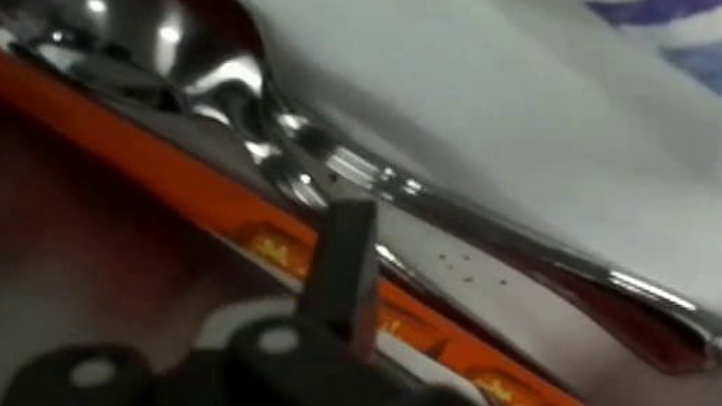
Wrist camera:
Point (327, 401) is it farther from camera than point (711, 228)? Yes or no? no
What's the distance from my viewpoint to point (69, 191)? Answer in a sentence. It's 201 millimetres away.
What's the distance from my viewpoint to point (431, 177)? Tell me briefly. Somewhere near 203 millimetres.
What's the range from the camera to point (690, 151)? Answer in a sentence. It's 189 millimetres away.
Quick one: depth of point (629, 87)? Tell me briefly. Around 183 millimetres.
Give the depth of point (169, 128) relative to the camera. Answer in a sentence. That's 188 millimetres.
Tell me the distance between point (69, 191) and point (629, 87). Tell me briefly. 107 millimetres or so.
